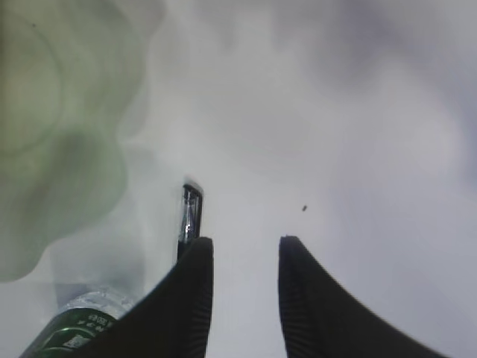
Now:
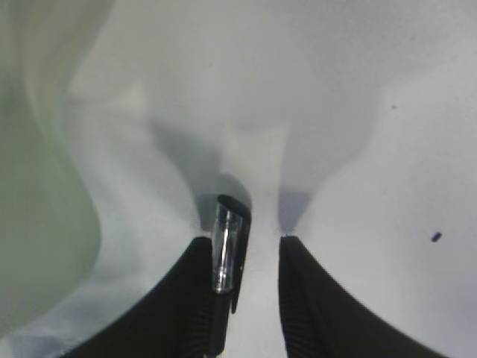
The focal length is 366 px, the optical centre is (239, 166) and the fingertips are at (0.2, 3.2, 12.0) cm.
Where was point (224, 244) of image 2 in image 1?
[187, 211]
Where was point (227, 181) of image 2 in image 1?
[187, 177]
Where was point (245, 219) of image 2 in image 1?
[199, 198]
